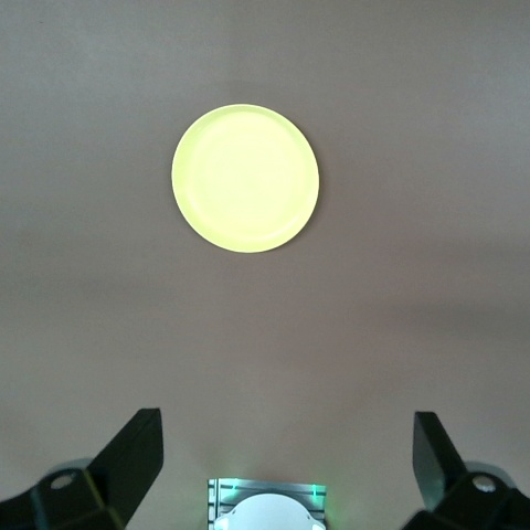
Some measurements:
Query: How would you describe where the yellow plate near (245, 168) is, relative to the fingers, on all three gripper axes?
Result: left by 81 mm, up by 140 mm and forward by 400 mm
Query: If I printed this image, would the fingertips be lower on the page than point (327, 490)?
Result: no
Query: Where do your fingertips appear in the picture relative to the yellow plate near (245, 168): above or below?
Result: below
